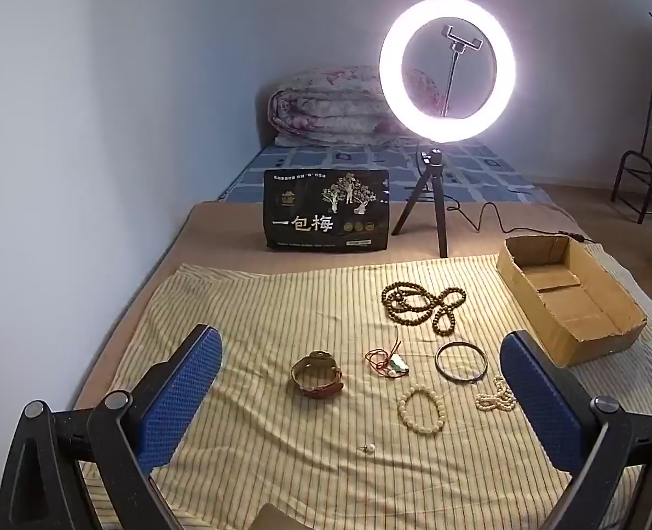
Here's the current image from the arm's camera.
In this image, the depth of the surface at (x=444, y=35) is roughly 44 centimeters.
The distance between the lens and the surface at (x=567, y=112) is 153 centimeters.
Looking through the camera, the surface at (x=364, y=101) is about 123 centimeters away.
Measured from the camera, the farther of the surface at (x=557, y=386) and the surface at (x=281, y=280) is the surface at (x=281, y=280).
In this image, the depth of the surface at (x=435, y=481) is roughly 28 centimeters.
